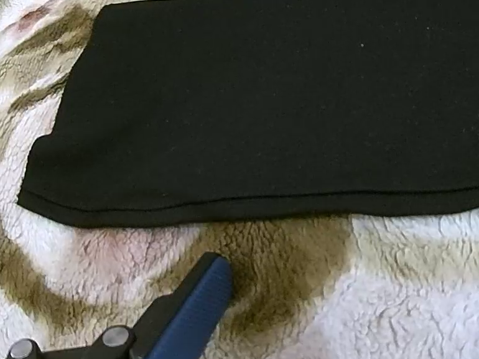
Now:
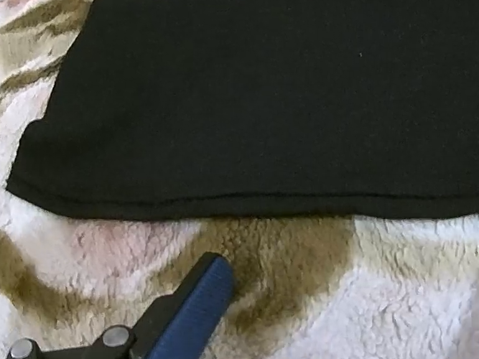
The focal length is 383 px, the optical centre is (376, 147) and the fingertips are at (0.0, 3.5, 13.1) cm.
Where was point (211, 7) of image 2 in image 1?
[211, 12]
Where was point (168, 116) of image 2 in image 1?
[168, 121]
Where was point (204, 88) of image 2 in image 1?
[203, 91]
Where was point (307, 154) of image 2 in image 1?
[303, 152]
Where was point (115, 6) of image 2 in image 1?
[117, 19]
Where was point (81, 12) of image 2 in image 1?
[86, 28]
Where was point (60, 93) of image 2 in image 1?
[66, 108]
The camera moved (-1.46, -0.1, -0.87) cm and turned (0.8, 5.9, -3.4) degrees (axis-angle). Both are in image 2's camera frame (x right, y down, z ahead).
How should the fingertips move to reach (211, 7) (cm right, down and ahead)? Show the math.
Same point in image 1: (211, 12)
Lens distortion: significant, but it mostly cancels in the depth
With the camera's turn undone = (211, 12) rotated by (-0.8, -5.9, 3.4) degrees = (172, 0)
Disparity in x = 172 - 211 = -39 px
Pixels from centre = 172 - 376 = -204 px
Depth = (focal length * move right - pixels from centre * move ahead) / disparity = (383 * (-1.46) - (-204) * (-0.87)) / (-39) = (-559.18 - 177.48) / (-39) = -736.66 / (-39) = 18.9 cm
Right of the camera ≈ -9.2 cm
Down from the camera ≈ -7.8 cm
From the fingertips = (right, down, depth) - fingertips = (-9.2, -7.8, 18.9) - (0.0, 3.5, 13.1) = (-9.2, -11.3, 5.8) cm
If I closed now, would that point be between the fingertips? no
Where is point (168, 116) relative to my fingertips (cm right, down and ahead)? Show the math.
Same point in image 1: (168, 121)
Lens distortion: significant, but it mostly cancels in the depth
With the camera's turn undone = (168, 121) rotated by (-0.8, -5.9, 3.4) degrees = (116, 111)
Disparity in x = 116 - 168 = -52 px
Pixels from centre = 116 - 376 = -260 px
Depth = (focal length * move right - pixels from centre * move ahead) / disparity = (383 * (-1.46) - (-260) * (-0.87)) / (-52) = (-559.18 - 226.2) / (-52) = -785.38 / (-52) = 15.1 cm
Right of the camera ≈ -9.2 cm
Down from the camera ≈ -1.3 cm
From the fingertips = (right, down, depth) - fingertips = (-9.2, -1.3, 15.1) - (0.0, 3.5, 13.1) = (-9.2, -4.8, 2.0) cm
If I closed now, would that point be between the fingertips? no
